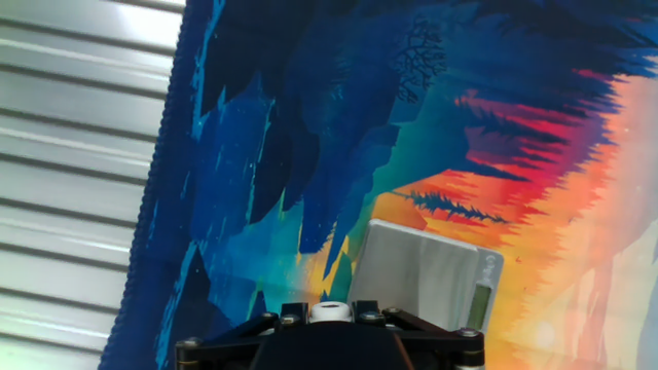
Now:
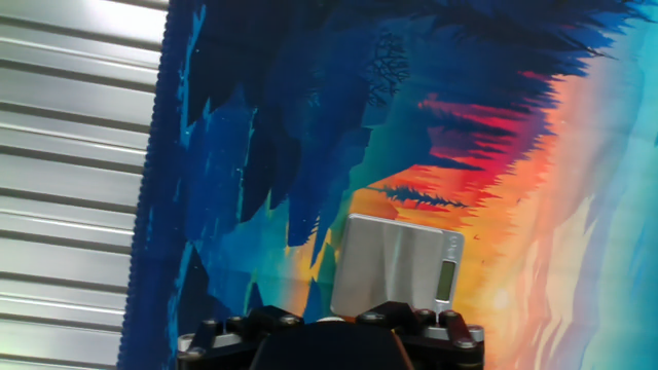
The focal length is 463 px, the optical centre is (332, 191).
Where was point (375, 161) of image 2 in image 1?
[403, 164]
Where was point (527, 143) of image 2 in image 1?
[582, 152]
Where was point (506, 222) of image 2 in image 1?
[554, 244]
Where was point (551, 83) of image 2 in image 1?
[612, 84]
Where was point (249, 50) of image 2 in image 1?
[270, 38]
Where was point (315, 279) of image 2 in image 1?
[327, 292]
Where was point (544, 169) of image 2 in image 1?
[601, 184]
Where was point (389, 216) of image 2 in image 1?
[416, 226]
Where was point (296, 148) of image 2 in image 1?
[315, 145]
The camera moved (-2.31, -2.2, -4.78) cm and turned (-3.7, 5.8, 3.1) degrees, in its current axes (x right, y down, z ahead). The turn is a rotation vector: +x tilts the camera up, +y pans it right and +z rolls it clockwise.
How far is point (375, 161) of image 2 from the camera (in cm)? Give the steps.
In image 1: (403, 164)
Lens distortion: small
Without the rotation = (403, 164) rotated by (3.7, -5.8, -3.1) degrees = (354, 132)
Parallax in y = 132 − 161 = -29 px
Pixels from centre = 132 − 191 = -59 px
Depth = (focal length × move down − pixels from centre × move ahead) ÷ parallax = (463 × (-2.2) − (-59) × (-4.78)) ÷ (-29) = (-1018.6 − 282.02) ÷ (-29) = -1300.62 ÷ (-29) = 44.8 cm
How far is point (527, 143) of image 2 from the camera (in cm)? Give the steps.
In image 1: (582, 152)
Lens distortion: small
Without the rotation = (582, 152) rotated by (3.7, -5.8, -3.1) degrees = (523, 112)
Parallax in y = 112 − 143 = -31 px
Pixels from centre = 112 − 191 = -79 px
Depth = (focal length × move down − pixels from centre × move ahead) ÷ parallax = (463 × (-2.2) − (-79) × (-4.78)) ÷ (-31) = (-1018.6 − 377.62) ÷ (-31) = -1396.22 ÷ (-31) = 45.0 cm
